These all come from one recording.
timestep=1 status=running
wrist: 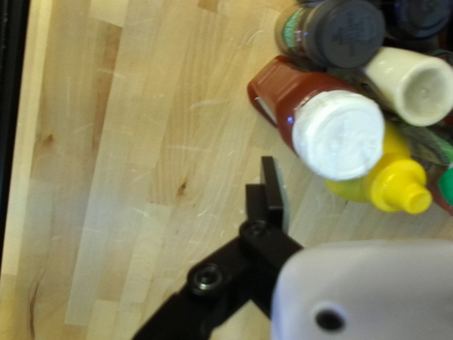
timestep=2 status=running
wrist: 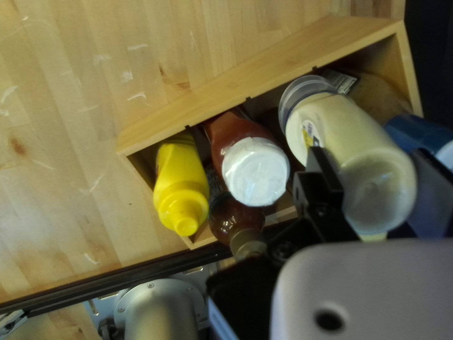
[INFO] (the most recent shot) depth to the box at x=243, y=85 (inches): 12.2
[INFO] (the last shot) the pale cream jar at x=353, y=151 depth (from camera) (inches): 5.7
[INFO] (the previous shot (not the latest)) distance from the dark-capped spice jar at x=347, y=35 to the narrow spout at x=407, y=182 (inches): 4.0
